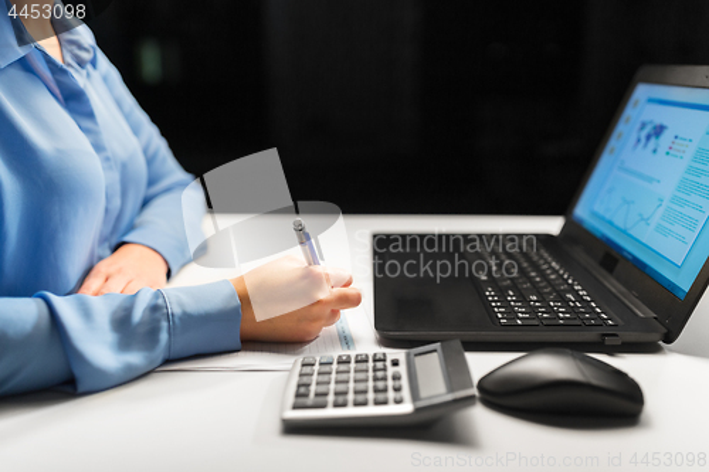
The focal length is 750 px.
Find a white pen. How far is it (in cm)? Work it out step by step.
Location: (308, 247)
Opposite edges: (295, 218), (328, 285)
Size in the image = √((328 − 295)² + (285 − 218)²) = 75 px
Actual size ≈ 6.0 cm
Depth = focal length × actual size / size in the image = 750 × 6.0 / 75 = 60.0 cm
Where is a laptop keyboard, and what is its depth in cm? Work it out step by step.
Location: (539, 294)
Opposite edges: (479, 277), (620, 323)
Size in the image = √((620 − 479)² + (323 − 277)²) = 148 px
Actual size ≈ 12.9 cm
Depth = focal length × actual size / size in the image = 750 × 12.9 / 148 = 65.4 cm
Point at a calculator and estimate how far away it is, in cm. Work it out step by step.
Location: (377, 387)
Opposite edges: (284, 397), (471, 377)
Size in the image = √((471 − 284)² + (397 − 377)²) = 188 px
Actual size ≈ 12.6 cm
Depth = focal length × actual size / size in the image = 750 × 12.6 / 188 = 50.3 cm
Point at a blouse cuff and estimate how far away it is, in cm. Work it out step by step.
Location: (203, 319)
Opposite edges: (170, 338), (238, 299)
Size in the image = √((238 − 170)² + (338 − 299)²) = 78 px
Actual size ≈ 6.0 cm
Depth = focal length × actual size / size in the image = 750 × 6.0 / 78 = 57.7 cm
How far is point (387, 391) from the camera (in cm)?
50.1
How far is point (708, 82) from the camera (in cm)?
68.3
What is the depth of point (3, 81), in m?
0.598
